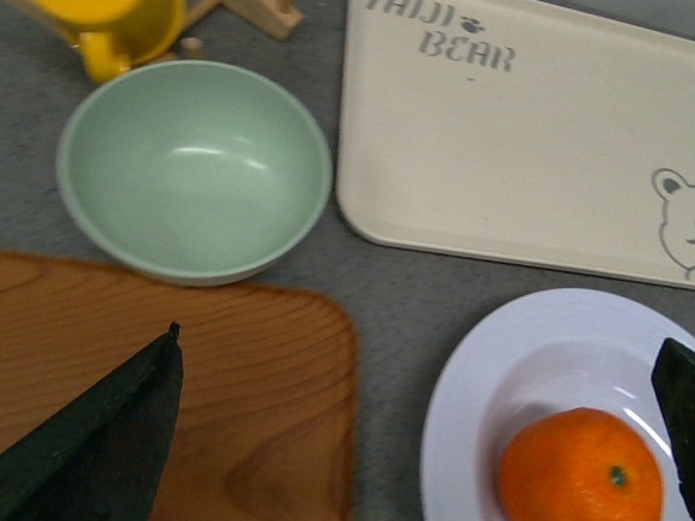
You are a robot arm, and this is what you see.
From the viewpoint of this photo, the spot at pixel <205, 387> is 0.29 m away.
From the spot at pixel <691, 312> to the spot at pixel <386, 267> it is 0.23 m.
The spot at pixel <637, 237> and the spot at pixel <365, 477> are 0.28 m apart.
